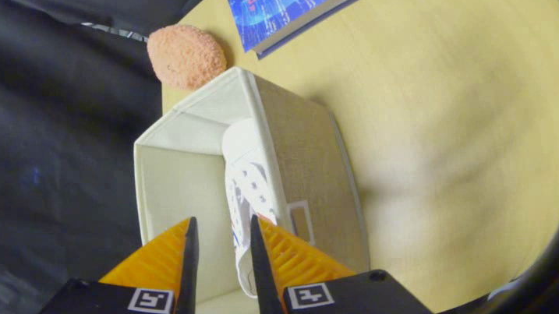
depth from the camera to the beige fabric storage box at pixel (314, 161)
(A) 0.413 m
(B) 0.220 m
B
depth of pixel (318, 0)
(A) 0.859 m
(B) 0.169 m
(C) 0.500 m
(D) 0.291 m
D
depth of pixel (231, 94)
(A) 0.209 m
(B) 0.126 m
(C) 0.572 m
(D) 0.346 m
A
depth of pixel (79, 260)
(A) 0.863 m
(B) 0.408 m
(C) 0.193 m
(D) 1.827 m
B
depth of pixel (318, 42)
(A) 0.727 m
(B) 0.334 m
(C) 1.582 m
B
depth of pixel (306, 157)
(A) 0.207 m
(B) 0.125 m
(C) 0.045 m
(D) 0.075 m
A
